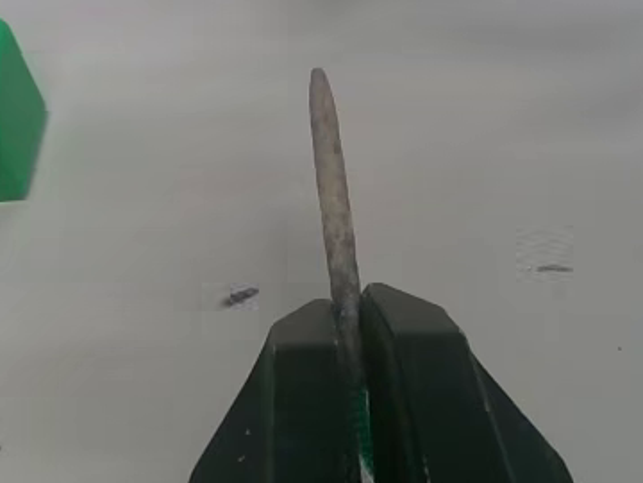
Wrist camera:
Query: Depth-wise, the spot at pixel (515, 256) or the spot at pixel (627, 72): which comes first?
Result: The spot at pixel (515, 256)
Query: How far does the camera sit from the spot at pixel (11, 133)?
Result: 0.149 m
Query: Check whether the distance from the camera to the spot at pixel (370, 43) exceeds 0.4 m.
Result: No
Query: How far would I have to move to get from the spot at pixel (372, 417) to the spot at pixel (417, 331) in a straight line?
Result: 0.012 m
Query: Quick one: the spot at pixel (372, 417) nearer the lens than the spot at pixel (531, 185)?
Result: Yes
